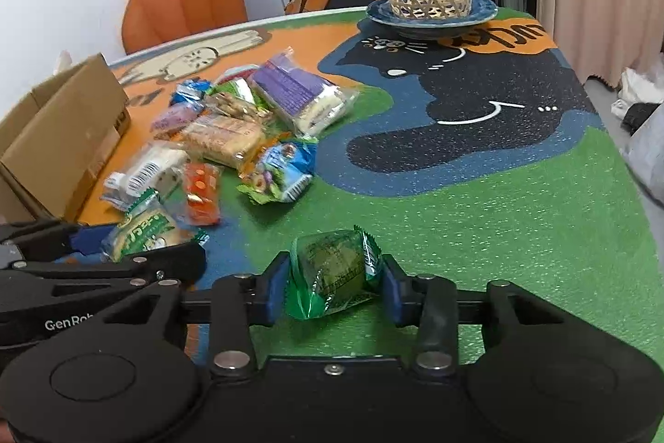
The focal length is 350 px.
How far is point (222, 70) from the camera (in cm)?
42.6
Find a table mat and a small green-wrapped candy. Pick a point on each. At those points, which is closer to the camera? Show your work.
Table mat: pixel (485, 243), depth ≈ 16.9 cm
Small green-wrapped candy: pixel (330, 276), depth ≈ 12.5 cm
Depths: 12.5 < 16.9
Closer to the camera: small green-wrapped candy
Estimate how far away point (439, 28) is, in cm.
33.8
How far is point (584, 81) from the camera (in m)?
1.369
